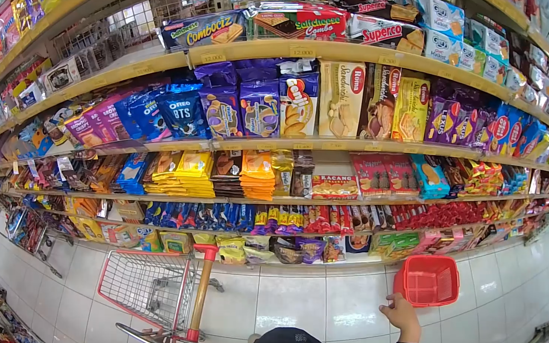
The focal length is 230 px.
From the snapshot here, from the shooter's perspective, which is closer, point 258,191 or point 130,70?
point 130,70

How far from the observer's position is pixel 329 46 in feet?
1.291

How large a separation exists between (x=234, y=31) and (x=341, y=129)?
0.333m

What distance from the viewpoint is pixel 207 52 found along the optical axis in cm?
40.6

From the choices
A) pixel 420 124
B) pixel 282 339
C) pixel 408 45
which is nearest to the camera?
pixel 408 45

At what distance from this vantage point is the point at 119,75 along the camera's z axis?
0.416 m

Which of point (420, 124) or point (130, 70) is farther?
point (420, 124)

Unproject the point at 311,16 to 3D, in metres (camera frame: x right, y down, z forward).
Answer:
(0.073, -0.288, 0.348)

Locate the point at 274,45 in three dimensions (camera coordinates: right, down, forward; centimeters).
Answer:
(0.4, -24.5, 39.6)

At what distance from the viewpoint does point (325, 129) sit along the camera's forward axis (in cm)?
54.6

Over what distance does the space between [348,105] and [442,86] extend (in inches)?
11.08

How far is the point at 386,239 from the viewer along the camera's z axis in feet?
3.238

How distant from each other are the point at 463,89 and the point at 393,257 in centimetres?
89.5

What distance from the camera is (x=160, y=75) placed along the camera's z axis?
611 mm

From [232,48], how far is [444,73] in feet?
1.554

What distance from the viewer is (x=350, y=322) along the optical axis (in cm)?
98.0

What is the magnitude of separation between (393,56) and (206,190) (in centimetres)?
61.6

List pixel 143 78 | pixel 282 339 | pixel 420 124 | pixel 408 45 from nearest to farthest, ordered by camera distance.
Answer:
pixel 408 45
pixel 282 339
pixel 420 124
pixel 143 78

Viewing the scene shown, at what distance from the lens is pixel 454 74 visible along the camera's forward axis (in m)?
0.372

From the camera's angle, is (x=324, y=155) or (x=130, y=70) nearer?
(x=130, y=70)

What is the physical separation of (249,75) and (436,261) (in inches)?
52.18

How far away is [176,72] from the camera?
60.7 centimetres

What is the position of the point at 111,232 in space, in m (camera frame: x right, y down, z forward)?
(-0.946, 0.347, 1.051)
